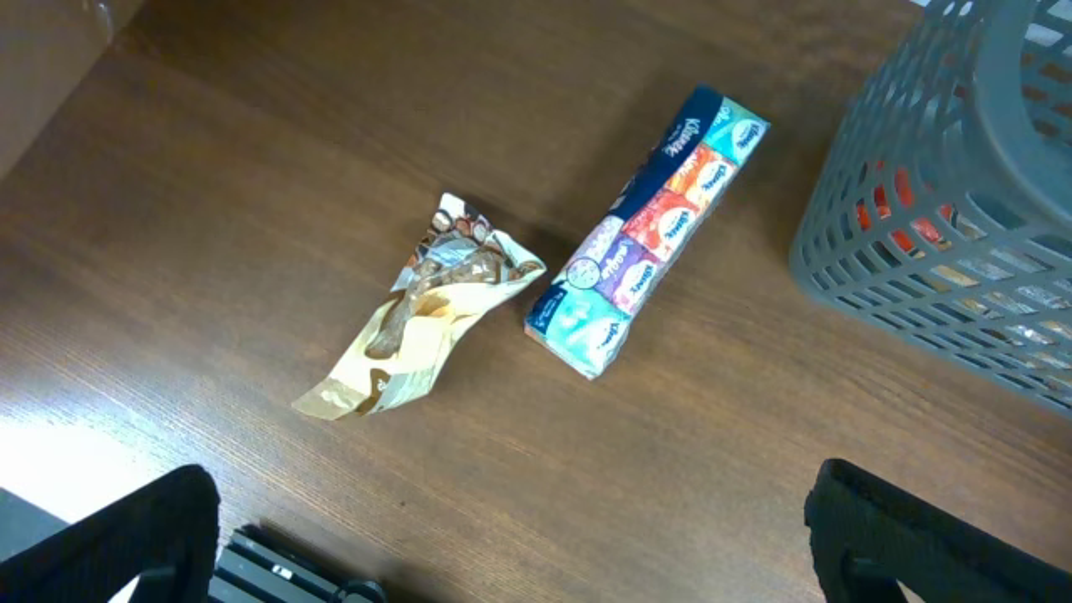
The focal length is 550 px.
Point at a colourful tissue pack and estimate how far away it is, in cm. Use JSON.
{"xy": [582, 315], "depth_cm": 41.9}
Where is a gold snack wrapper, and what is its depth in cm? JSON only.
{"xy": [471, 268], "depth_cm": 43.2}
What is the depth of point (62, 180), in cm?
49.0
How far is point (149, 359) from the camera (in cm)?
45.9
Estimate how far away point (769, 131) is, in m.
0.530
